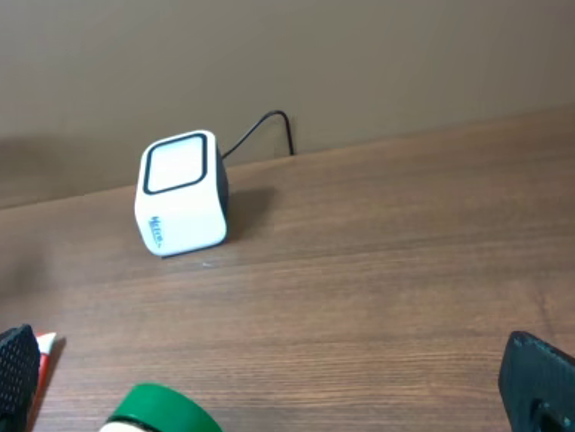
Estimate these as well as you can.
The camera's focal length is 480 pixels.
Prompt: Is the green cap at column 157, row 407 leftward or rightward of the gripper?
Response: Left

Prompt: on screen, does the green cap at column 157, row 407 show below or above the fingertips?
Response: Below

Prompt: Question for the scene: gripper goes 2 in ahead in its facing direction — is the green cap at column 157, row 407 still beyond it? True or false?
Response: True

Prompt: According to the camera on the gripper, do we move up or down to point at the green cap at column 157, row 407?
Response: Down

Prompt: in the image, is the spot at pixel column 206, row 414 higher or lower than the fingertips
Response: Lower

